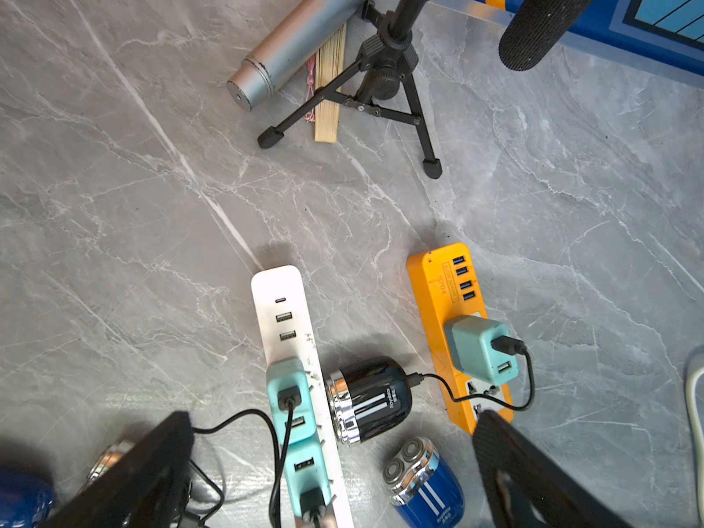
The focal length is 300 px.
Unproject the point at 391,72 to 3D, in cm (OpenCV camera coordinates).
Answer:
(2.7, -12.4, 20.5)

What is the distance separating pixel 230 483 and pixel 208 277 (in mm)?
159

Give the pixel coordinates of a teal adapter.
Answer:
(477,346)

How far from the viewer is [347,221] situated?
279mm

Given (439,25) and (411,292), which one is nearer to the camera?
(411,292)

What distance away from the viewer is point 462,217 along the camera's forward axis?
31.3 centimetres

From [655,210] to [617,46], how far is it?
21.5cm

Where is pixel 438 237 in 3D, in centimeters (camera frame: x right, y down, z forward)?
(8.6, -2.5, 30.4)

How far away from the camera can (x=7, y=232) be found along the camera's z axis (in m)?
0.21

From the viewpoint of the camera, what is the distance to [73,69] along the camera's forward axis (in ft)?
0.73

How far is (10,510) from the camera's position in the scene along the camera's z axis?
0.18 metres

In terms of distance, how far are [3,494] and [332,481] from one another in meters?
0.22

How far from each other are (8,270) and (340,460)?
0.30 meters

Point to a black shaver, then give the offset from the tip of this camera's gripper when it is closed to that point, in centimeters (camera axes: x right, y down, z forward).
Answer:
[373,398], offset (2.2, 5.3, 14.7)

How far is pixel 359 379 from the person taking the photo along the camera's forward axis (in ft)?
0.80

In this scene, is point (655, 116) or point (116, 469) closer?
point (116, 469)

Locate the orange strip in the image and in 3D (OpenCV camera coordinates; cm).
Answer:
(434,292), at (7.1, 2.4, 26.6)

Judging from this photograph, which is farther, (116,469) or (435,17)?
(435,17)

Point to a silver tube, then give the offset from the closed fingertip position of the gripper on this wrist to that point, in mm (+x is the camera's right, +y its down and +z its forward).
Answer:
(288, 50), offset (-46, -209, 136)

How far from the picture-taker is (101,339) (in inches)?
8.65

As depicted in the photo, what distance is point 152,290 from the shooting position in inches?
9.10
